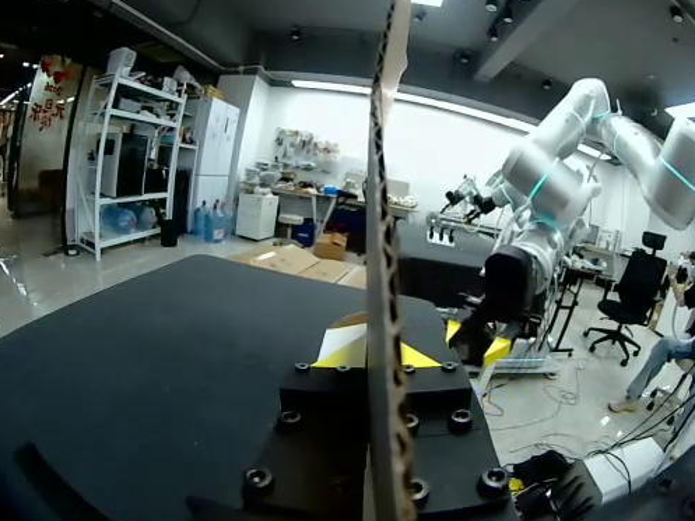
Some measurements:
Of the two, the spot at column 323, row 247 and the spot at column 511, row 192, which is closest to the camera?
The spot at column 511, row 192, it seems.

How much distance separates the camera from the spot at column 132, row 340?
Approximately 34.8 cm.

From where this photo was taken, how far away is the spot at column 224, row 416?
About 27.8 cm.

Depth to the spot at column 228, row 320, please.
The depth is 48.5 cm.

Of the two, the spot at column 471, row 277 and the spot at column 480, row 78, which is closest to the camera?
Closer: the spot at column 471, row 277

